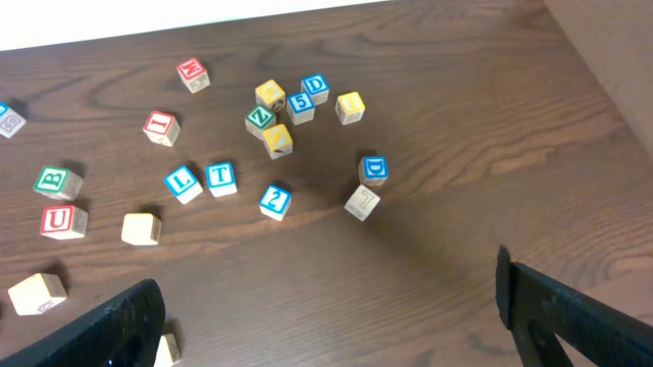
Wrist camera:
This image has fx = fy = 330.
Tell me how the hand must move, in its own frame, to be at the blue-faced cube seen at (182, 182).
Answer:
168 mm left, then 92 mm down, then 280 mm forward
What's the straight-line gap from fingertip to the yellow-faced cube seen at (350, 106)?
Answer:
388 mm
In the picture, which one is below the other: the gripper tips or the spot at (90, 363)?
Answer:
the spot at (90, 363)
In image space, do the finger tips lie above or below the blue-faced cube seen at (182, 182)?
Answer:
below
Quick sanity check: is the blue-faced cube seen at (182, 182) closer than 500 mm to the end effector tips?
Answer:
yes
